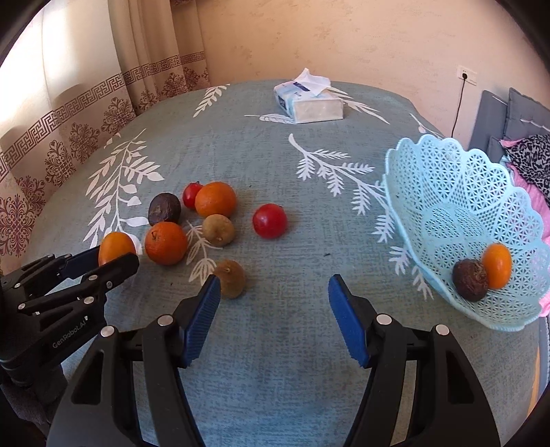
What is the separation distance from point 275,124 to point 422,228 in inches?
10.39

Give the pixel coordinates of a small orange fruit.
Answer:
(496, 264)

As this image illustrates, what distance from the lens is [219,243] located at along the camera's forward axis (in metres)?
0.171

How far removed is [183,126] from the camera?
368 mm

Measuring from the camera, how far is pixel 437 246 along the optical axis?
0.152 m

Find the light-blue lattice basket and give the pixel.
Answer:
(463, 206)

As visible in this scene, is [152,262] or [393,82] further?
[393,82]

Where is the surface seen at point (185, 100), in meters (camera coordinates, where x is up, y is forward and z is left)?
(0.336, 0.463, 0.234)

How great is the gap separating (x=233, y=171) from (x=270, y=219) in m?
0.112

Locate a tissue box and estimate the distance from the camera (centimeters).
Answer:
(309,103), 29.5 centimeters

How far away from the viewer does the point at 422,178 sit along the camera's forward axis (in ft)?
0.607

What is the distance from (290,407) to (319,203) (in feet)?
0.571

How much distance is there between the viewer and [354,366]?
0.107 metres

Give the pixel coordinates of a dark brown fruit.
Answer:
(469,280)

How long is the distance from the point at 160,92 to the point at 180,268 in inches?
33.24

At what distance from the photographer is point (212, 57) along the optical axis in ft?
2.741

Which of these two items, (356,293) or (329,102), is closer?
(356,293)

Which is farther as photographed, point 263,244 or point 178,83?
point 178,83

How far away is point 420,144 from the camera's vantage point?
177 millimetres

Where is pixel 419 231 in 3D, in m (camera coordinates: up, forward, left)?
(-0.005, 0.165, -0.139)

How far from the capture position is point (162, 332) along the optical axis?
0.209ft
